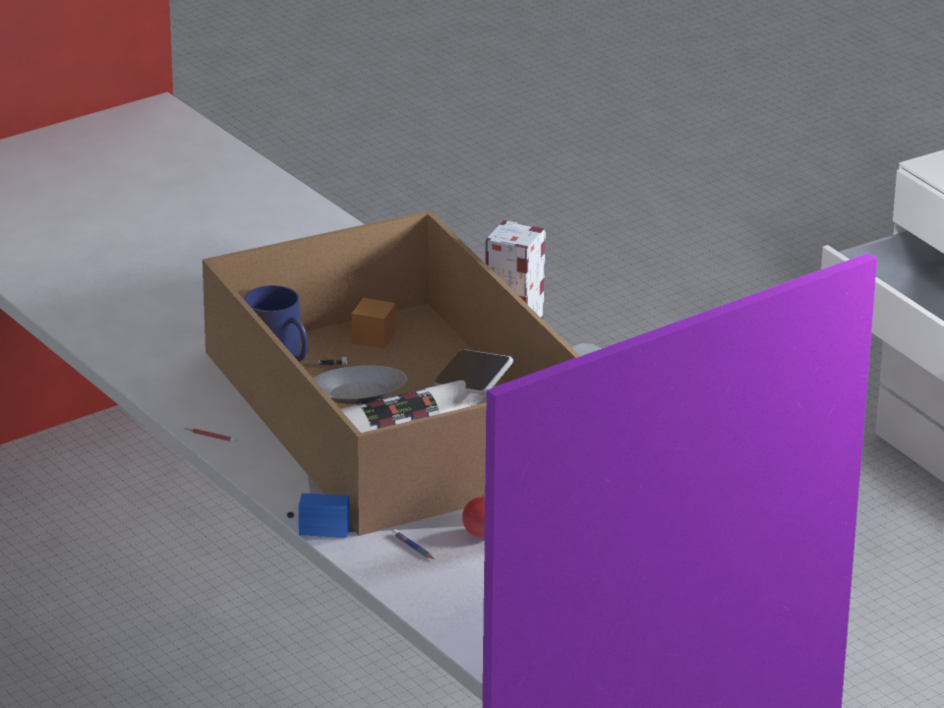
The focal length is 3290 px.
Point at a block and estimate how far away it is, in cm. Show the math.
Position in the image: (324, 515)
Opposite edges: (298, 513), (350, 516)
Size in the image = √((350 - 298)² + (516 - 513)²) = 52 px
Actual size ≈ 7.6 cm
Distance = focal length × actual size / size in the image = 3290 × 7.6 / 52 = 480.8 cm
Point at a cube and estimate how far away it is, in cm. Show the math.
Position in the image: (374, 323)
Opposite edges: (370, 345), (377, 300)
Size in the image = √((377 - 370)² + (345 - 300)²) = 46 px
Actual size ≈ 7.4 cm
Distance = focal length × actual size / size in the image = 3290 × 7.4 / 46 = 529.3 cm
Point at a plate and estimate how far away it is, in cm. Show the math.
Position in the image: (360, 383)
Opposite edges: (319, 384), (402, 384)
Size in the image = 402 - 319 = 83 px
Actual size ≈ 13.2 cm
Distance = focal length × actual size / size in the image = 3290 × 13.2 / 83 = 523.2 cm
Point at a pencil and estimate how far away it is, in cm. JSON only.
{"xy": [412, 544], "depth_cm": 479.6}
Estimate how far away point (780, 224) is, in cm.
707.1
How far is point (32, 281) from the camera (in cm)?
549.6
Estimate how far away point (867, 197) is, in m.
7.188
